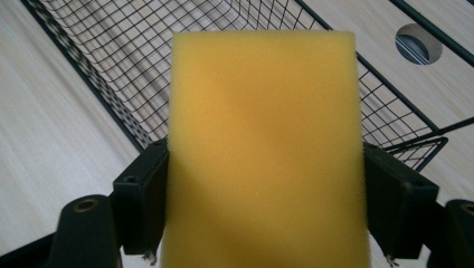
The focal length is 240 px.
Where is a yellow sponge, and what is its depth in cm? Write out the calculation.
Position in the image: (265, 201)
Edges: (170, 149), (361, 149)
Size in pixels = 361 − 170 = 191 px
True size ≈ 6.3 cm
Depth = focal length × true size / size in pixels = 240 × 6.3 / 191 = 7.9 cm
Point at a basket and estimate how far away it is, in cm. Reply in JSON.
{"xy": [111, 35], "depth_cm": 24.6}
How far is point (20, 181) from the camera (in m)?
0.210
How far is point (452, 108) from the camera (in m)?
0.235
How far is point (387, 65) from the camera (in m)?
0.245
